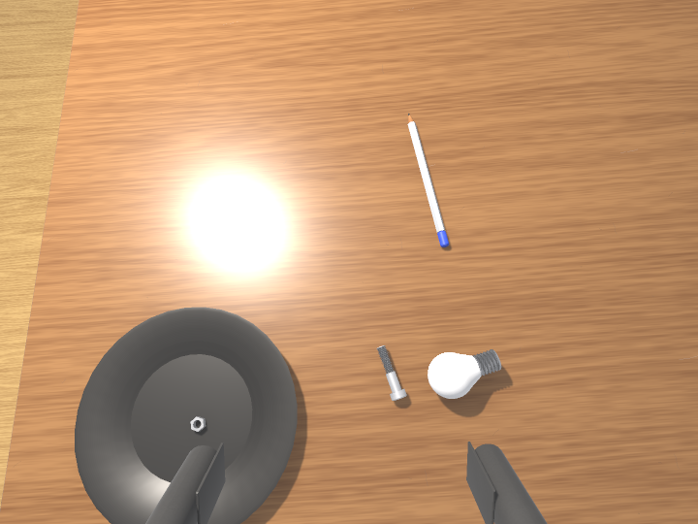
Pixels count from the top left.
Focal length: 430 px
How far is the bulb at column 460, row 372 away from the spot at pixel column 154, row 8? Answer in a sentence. The bulb at column 460, row 372 and the spot at pixel column 154, row 8 sit about 48.4 cm from each other.
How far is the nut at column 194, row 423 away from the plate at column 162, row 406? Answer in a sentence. The nut at column 194, row 423 and the plate at column 162, row 406 sit about 3.1 cm from each other.
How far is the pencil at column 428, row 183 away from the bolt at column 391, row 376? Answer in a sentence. The pencil at column 428, row 183 and the bolt at column 391, row 376 sit about 17.1 cm from each other.
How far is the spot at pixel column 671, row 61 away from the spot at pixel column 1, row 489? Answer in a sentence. The spot at pixel column 671, row 61 and the spot at pixel column 1, row 489 sit about 154.6 cm from each other.
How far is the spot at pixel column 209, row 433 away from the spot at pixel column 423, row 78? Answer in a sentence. The spot at pixel column 209, row 433 and the spot at pixel column 423, row 78 sit about 37.6 cm from each other.
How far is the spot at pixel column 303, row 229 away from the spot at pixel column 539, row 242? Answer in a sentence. The spot at pixel column 303, row 229 and the spot at pixel column 539, row 242 sit about 20.7 cm from each other.
